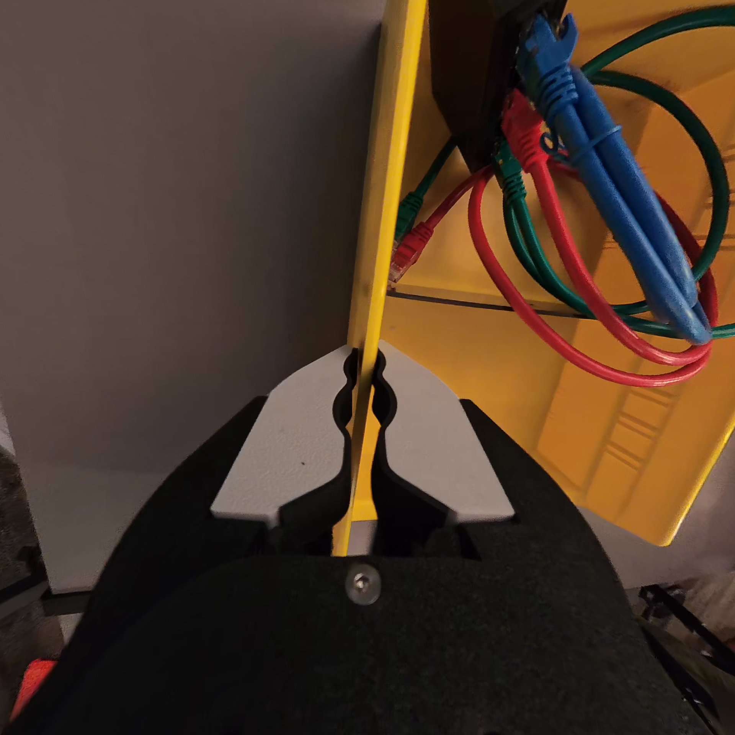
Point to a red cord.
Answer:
(523, 307)

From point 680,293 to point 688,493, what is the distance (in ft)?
0.505

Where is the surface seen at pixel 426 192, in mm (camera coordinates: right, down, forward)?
(35, -103, 182)

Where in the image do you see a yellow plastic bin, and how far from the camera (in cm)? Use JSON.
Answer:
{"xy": [497, 397], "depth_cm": 24.5}

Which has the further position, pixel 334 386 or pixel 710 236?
pixel 710 236

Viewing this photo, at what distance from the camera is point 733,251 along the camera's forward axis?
160 millimetres

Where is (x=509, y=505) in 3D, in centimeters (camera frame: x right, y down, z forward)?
(3.0, 2.9, 6.6)

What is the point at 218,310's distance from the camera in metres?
0.188

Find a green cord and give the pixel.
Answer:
(517, 222)

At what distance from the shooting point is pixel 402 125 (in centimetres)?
9.1

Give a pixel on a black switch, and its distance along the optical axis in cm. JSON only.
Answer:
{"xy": [469, 79], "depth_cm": 12.0}

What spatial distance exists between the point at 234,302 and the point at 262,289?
0.018 metres

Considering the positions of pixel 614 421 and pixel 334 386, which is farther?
pixel 614 421

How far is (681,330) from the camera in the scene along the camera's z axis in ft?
0.337

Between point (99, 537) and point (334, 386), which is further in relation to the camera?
point (99, 537)

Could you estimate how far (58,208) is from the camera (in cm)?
15.6

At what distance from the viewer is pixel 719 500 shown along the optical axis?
38.0 centimetres

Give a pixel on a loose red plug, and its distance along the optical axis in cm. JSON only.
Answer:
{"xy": [409, 246], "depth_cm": 16.2}

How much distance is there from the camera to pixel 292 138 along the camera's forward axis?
0.168m

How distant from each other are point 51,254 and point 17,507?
1.254 meters

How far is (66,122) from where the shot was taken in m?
0.147

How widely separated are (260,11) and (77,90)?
9.4cm

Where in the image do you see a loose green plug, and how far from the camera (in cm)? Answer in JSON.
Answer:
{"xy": [407, 211], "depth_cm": 15.8}
